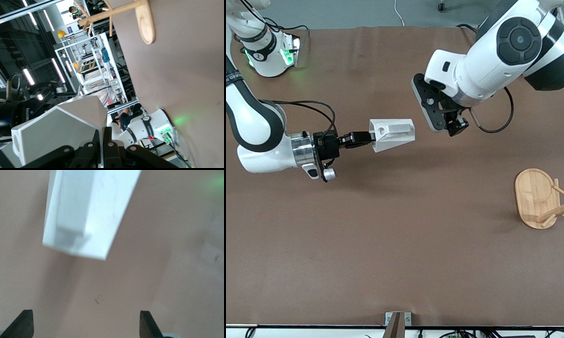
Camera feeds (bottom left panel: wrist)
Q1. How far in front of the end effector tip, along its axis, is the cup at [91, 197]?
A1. 59 millimetres

